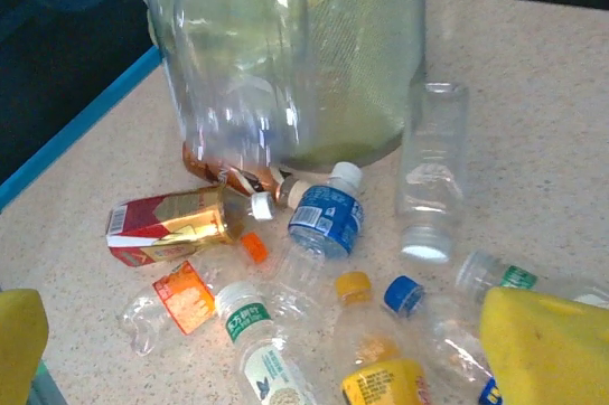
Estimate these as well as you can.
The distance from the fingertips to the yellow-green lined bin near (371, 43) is 31.2 centimeters.
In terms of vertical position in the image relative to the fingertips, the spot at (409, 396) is further down.
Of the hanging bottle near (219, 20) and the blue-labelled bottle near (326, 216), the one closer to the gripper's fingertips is the hanging bottle.
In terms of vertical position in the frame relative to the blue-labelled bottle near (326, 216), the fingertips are further down.
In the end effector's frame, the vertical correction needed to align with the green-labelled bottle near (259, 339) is 22.8 centimeters down.
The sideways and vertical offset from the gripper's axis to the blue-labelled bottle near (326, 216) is 6.2 centimeters right and 15.9 centimeters down.
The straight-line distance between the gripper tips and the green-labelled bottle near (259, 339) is 29.3 centimeters.
